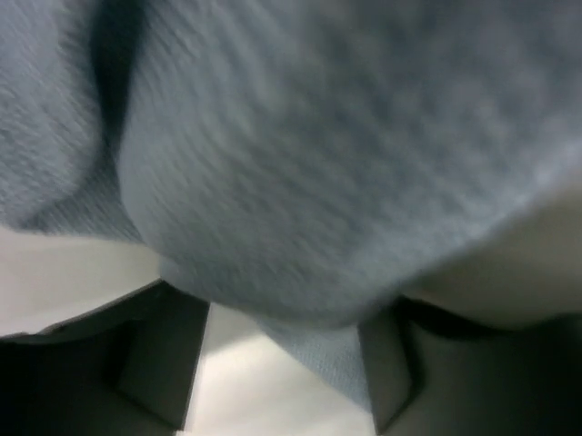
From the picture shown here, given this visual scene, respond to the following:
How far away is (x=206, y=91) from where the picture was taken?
0.252ft

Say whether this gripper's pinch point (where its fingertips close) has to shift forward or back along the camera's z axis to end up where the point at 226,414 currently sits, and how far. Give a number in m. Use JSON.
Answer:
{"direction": "forward", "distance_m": 0.036}

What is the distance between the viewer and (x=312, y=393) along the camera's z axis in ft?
0.65

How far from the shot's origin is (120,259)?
0.452 feet

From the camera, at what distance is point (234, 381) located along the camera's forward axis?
0.18 m

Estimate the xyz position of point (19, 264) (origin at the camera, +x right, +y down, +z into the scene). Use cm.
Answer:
(-10.0, 1.5, 12.8)

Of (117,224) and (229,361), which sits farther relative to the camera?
(229,361)

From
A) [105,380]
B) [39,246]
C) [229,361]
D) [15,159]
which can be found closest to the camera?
[105,380]

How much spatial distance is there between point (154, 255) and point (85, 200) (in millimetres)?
36

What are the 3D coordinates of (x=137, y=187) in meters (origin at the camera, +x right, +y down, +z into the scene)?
(-0.043, -0.010, 0.098)

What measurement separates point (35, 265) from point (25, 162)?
0.05m

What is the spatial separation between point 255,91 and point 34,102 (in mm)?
62

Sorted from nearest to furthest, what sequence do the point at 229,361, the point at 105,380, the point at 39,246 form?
the point at 105,380
the point at 39,246
the point at 229,361

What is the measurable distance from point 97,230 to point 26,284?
0.137 ft

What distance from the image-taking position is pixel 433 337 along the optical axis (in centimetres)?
6.2

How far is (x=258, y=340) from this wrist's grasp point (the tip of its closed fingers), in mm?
48

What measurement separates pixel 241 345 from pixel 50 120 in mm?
123

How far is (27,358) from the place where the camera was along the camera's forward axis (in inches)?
1.95

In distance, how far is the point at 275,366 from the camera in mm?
183

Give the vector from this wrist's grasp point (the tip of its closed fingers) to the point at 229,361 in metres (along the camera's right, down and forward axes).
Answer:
(-0.025, 0.051, 0.023)

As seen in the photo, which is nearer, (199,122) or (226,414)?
(199,122)

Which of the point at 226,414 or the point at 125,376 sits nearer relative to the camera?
the point at 125,376

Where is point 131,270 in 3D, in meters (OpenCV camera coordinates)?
(-0.064, 0.019, 0.141)

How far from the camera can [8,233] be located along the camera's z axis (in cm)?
12.2

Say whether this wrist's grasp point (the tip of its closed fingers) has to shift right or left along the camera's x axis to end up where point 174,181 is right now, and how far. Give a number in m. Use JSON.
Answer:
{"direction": "left", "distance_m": 0.025}

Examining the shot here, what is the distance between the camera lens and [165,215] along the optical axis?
0.10m

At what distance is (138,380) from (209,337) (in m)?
0.08
